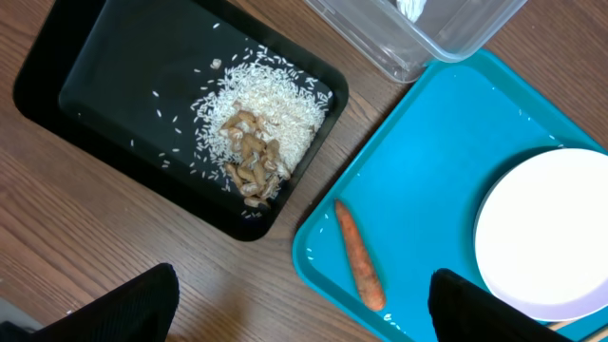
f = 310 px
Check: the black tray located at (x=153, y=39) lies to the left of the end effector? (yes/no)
yes
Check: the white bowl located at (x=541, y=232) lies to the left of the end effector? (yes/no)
no
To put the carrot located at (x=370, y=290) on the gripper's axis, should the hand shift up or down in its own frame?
down
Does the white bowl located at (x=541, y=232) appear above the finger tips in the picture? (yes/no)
yes
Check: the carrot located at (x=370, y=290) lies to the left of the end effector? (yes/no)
no
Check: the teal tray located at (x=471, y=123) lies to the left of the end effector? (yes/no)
no
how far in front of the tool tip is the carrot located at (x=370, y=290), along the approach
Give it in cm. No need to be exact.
16 cm
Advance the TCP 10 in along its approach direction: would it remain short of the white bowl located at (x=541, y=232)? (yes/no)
no
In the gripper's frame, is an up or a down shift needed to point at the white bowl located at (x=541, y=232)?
down
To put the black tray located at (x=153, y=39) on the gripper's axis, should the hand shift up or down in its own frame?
up
